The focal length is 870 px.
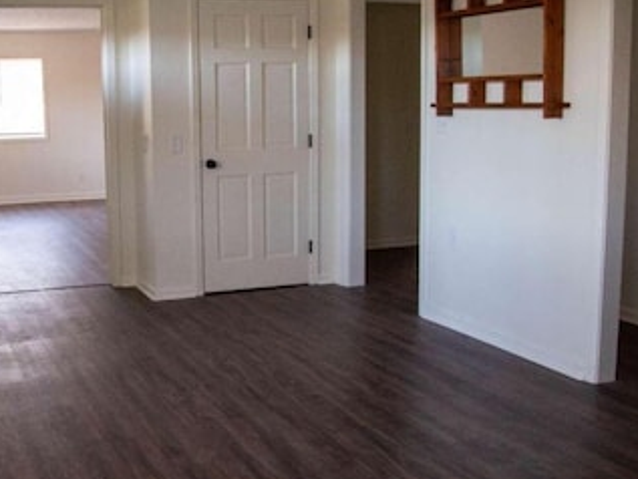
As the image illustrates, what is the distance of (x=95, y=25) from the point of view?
10.4m

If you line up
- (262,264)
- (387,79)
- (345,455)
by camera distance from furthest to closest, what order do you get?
(387,79)
(262,264)
(345,455)

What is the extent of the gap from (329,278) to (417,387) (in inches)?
90.6

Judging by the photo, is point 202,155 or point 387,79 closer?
point 202,155

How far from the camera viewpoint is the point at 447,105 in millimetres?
4942

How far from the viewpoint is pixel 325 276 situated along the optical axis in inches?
249

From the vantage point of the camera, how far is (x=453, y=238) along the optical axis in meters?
5.06

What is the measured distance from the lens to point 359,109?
5.99 m

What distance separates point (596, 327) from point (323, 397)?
4.18 ft

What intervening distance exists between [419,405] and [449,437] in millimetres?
370

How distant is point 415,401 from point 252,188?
255 centimetres

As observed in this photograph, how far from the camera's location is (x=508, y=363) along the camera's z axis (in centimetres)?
446

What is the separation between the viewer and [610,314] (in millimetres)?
4118

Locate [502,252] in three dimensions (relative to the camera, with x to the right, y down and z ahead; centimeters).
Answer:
(94, 7, 468)

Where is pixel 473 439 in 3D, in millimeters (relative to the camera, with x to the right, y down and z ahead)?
(589, 773, 3475)

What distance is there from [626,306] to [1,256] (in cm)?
503

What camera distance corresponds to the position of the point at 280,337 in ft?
16.1

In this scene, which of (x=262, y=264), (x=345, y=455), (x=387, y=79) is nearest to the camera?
(x=345, y=455)

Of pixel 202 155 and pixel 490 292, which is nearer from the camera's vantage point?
pixel 490 292

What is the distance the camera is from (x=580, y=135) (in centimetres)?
413

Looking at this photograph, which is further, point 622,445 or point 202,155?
point 202,155

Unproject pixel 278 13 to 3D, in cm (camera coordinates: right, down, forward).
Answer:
(-28, -155, 594)

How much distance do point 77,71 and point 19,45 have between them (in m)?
0.83
